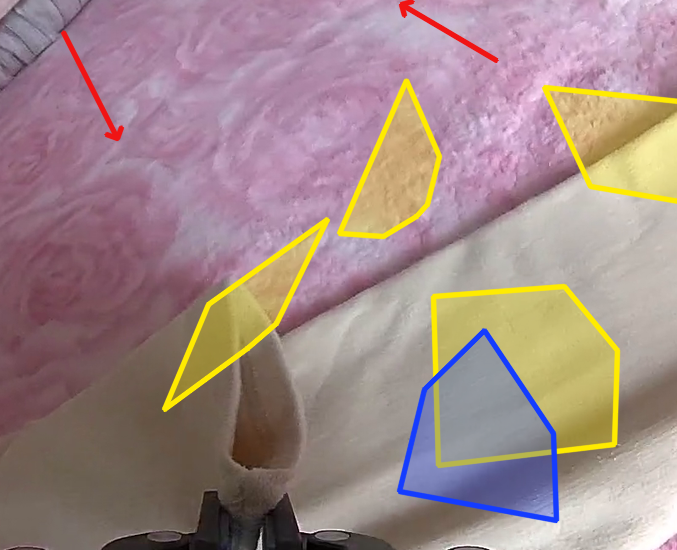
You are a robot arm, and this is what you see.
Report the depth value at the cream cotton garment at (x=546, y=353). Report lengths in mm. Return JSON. {"estimate_mm": 190}
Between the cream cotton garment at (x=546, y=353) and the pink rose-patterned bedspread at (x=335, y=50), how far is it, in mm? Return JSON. {"estimate_mm": 212}
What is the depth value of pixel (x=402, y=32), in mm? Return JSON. {"estimate_mm": 316}
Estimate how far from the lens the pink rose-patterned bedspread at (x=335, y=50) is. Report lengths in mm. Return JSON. {"estimate_mm": 330}
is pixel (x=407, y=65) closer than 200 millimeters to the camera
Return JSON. {"estimate": false}
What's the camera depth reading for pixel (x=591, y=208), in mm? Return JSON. {"estimate_mm": 212}
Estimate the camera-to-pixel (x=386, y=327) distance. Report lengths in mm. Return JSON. {"estimate_mm": 219}
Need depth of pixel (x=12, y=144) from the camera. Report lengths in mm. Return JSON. {"estimate_mm": 437}
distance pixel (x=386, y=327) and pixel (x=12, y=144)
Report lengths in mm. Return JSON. {"estimate_mm": 366}
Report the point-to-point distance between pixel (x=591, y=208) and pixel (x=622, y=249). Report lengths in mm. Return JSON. {"estimate_mm": 20}
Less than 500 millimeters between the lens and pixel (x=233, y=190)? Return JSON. {"estimate": true}
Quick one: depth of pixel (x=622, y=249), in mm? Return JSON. {"estimate_mm": 199}
